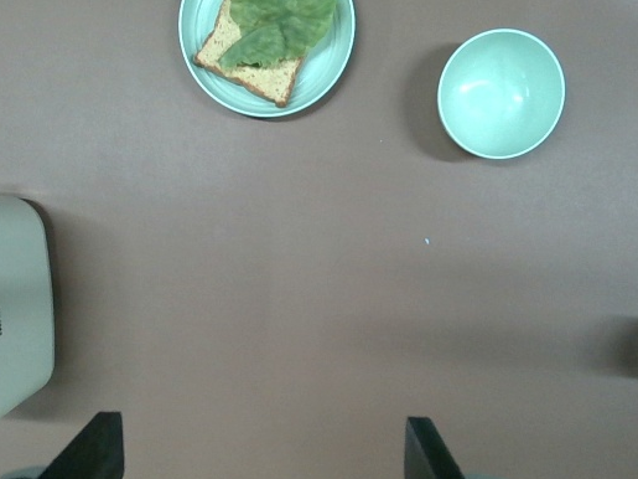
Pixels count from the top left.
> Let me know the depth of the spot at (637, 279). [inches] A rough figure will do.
24 inches
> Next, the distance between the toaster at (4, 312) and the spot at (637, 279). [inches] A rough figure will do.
29 inches
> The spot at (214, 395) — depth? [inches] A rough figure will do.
24 inches
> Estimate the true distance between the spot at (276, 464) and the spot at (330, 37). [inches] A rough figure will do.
21 inches
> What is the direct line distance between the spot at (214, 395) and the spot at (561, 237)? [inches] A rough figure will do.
19 inches
